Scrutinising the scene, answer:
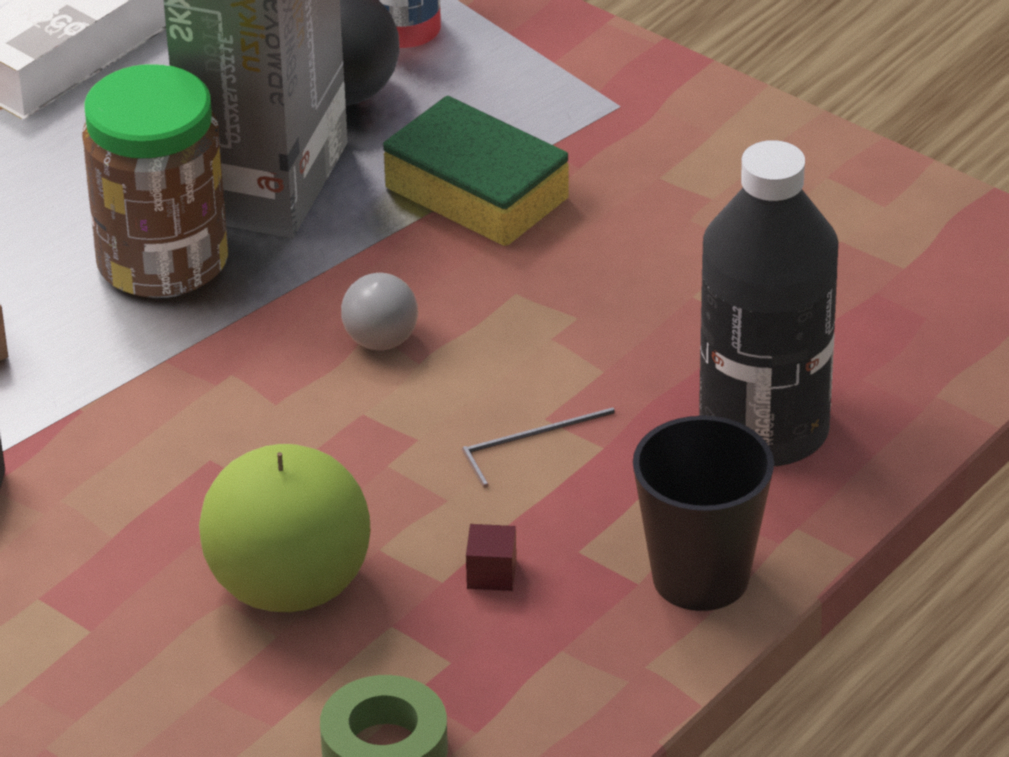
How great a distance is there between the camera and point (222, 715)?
1841mm

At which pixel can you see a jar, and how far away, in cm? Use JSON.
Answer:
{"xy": [155, 181], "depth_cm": 201.4}

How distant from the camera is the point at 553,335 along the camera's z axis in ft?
6.709

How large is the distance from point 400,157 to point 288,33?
11.5 cm

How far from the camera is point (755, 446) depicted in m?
1.870

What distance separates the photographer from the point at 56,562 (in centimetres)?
192.2

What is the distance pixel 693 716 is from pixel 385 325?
29.6 cm

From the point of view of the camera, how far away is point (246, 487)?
6.079 ft

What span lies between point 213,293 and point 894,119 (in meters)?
1.393

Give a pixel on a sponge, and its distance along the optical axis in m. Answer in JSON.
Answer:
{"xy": [476, 170], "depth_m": 2.099}

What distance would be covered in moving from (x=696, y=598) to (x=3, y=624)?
0.333 meters

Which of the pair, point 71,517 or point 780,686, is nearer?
point 71,517

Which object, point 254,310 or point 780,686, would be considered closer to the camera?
point 254,310

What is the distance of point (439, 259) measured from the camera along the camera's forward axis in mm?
2094

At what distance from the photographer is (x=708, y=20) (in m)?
3.481

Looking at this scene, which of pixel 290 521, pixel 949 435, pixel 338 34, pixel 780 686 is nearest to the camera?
pixel 290 521

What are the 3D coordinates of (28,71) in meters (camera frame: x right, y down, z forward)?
(-0.264, -0.170, 2.179)

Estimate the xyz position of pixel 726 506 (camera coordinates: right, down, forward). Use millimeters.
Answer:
(103, 60, 1833)

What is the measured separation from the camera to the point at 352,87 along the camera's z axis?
216.2 cm
